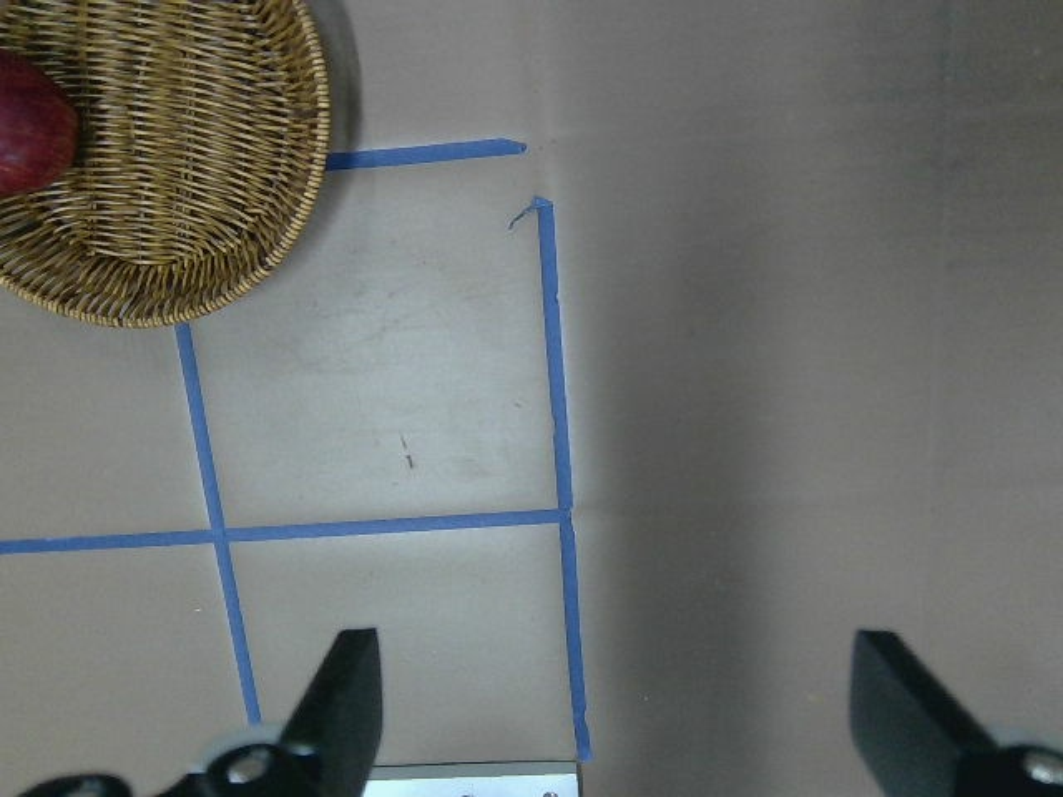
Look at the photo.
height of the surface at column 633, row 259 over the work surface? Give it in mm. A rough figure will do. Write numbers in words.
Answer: Zero millimetres.
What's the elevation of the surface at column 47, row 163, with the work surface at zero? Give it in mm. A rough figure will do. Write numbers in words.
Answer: Forty-seven millimetres.
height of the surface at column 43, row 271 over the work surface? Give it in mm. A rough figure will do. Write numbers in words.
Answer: Twenty-six millimetres.
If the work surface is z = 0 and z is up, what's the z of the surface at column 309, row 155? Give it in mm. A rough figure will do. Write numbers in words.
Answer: Twenty-seven millimetres.
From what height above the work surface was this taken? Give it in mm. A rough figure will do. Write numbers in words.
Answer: Four hundred eighty-five millimetres.
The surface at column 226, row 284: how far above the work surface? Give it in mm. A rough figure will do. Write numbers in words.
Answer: Twenty-eight millimetres.
